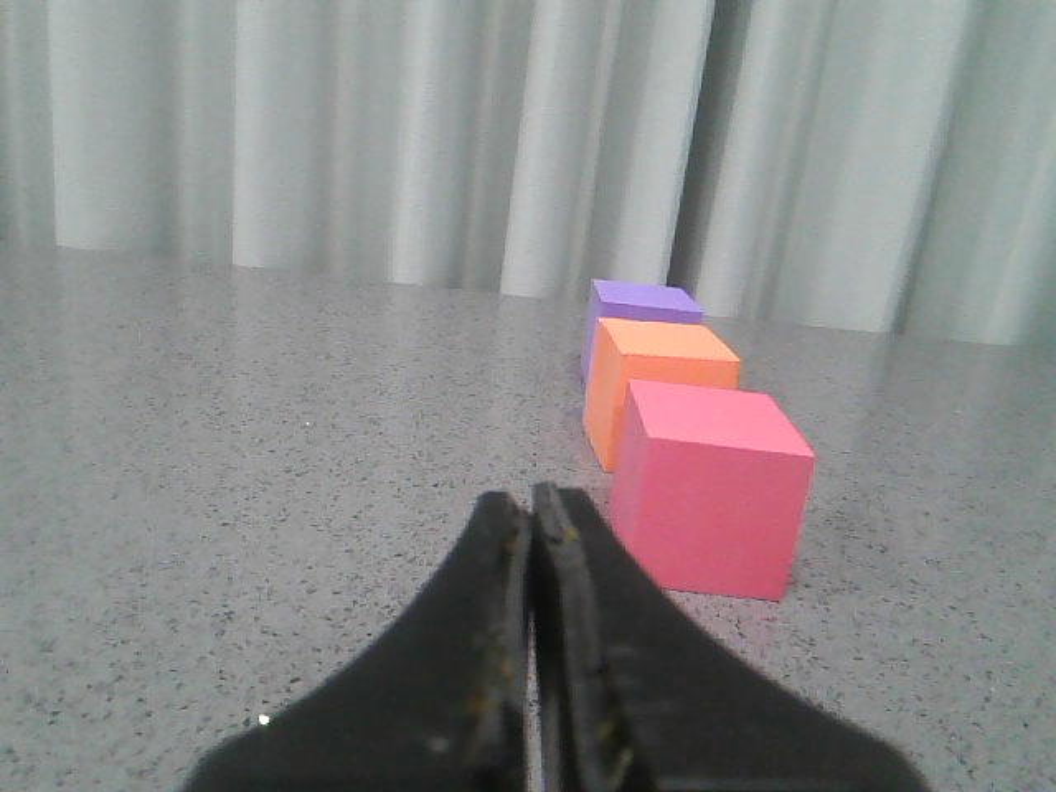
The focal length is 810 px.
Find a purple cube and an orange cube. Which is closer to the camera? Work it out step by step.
Purple cube: at (614, 297), depth ~ 48.2 cm
Orange cube: at (632, 350), depth ~ 37.6 cm
Compare the depths: 37.6 < 48.2
Closer to the camera: orange cube
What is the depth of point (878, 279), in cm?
72.2
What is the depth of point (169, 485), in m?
0.331
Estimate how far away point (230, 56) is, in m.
0.651
